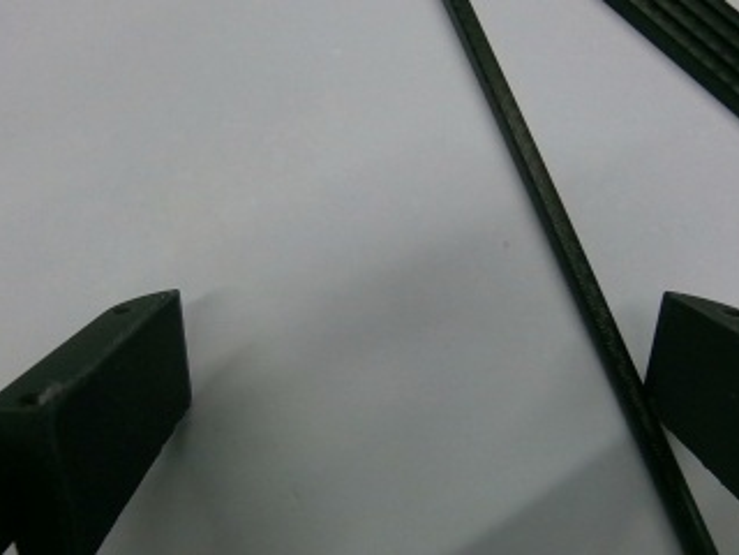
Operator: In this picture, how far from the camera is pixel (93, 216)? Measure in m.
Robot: 0.122
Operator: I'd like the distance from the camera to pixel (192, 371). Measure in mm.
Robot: 107
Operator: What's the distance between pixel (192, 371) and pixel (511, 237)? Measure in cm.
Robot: 7.7
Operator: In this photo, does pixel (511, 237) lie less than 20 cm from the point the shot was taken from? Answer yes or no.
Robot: Yes.
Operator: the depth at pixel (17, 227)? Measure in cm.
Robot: 12.1
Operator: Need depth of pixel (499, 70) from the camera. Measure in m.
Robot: 0.133
